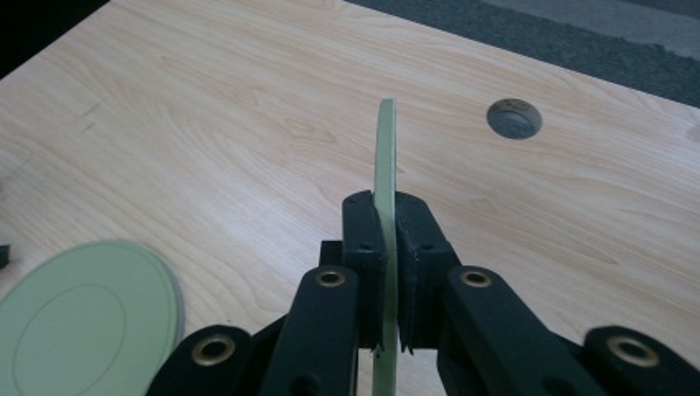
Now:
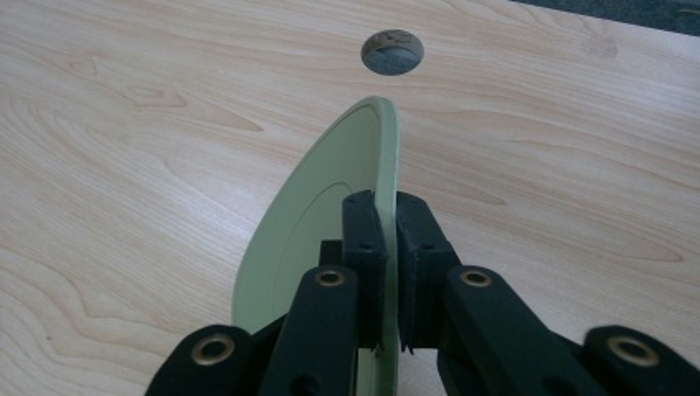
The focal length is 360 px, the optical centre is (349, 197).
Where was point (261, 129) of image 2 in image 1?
[401, 171]
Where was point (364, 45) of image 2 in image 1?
[488, 109]
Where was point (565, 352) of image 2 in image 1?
on the gripper
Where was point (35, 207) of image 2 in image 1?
[212, 211]
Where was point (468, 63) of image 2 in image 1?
[581, 136]
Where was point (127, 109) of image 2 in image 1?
[285, 139]
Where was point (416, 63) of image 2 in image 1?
[536, 131]
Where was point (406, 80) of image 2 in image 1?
[528, 144]
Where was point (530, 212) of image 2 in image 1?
[639, 273]
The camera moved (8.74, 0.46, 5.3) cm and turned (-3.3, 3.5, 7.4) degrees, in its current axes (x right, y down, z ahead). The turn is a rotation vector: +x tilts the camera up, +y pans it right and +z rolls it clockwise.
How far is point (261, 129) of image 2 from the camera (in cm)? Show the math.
Match in image 1: (401, 171)
Lens distortion: small
Without the rotation = (401, 171) rotated by (3.3, -3.5, -7.4) degrees = (374, 145)
Disparity in x = 374 - 261 = 113 px
Pixels from centre = 374 - 349 = 25 px
Depth = (focal length × move right - pixels from centre × move ahead) / disparity = (360 × 8.74 - 25 × 5.3) / 113 = (3146.4 - 132.5) / 113 = 3013.9 / 113 = 26.7 cm
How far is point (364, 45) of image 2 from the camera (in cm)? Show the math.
Match in image 1: (488, 109)
Lens distortion: small
Without the rotation = (488, 109) rotated by (3.3, -3.5, -7.4) degrees = (452, 73)
Disparity in x = 452 - 364 = 88 px
Pixels from centre = 452 - 349 = 103 px
Depth = (focal length × move right - pixels from centre × move ahead) / disparity = (360 × 8.74 - 103 × 5.3) / 88 = (3146.4 - 545.9) / 88 = 2600.5 / 88 = 29.6 cm
